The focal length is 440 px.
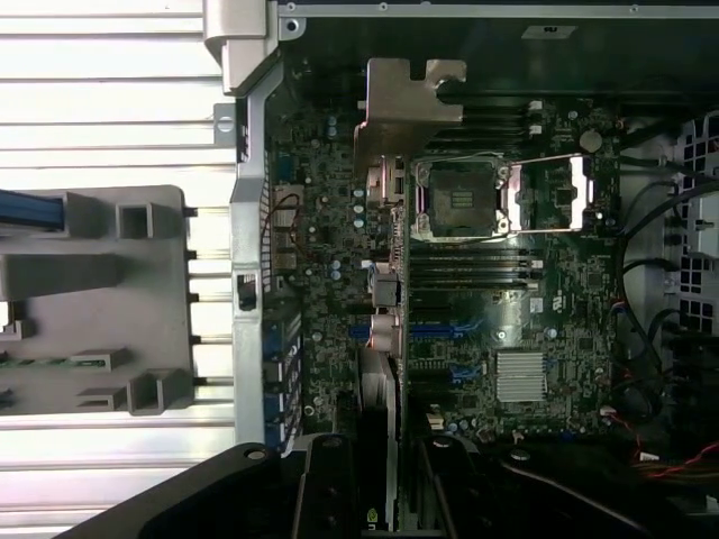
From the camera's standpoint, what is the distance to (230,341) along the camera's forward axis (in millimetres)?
417

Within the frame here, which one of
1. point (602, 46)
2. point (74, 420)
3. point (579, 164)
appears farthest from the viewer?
point (74, 420)

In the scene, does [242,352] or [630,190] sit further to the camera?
[630,190]

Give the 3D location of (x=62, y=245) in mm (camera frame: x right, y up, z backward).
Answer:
(-271, 27, -400)

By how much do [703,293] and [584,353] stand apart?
11.0 cm

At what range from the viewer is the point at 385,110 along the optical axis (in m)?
0.110

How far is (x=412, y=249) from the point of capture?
392 mm

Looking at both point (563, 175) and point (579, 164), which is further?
point (563, 175)

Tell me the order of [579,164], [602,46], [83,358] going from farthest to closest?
[83,358]
[579,164]
[602,46]

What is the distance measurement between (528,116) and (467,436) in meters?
0.287

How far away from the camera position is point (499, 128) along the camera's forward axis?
38.5cm

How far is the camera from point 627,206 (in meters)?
0.397

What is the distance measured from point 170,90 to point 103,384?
10.96 inches

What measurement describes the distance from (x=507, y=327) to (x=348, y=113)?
0.235 m

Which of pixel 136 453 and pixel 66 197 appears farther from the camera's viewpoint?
pixel 136 453

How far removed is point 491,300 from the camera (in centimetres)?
39.5

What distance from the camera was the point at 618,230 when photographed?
1.262ft

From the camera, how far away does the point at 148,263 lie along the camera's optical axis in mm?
405

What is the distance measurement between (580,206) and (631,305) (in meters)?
0.134

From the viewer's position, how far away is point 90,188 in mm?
402

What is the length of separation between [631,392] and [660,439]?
0.140ft

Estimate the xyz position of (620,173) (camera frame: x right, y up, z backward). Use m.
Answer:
(0.239, 0.092, -0.400)

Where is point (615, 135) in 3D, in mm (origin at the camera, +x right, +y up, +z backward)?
(228, 124, -389)
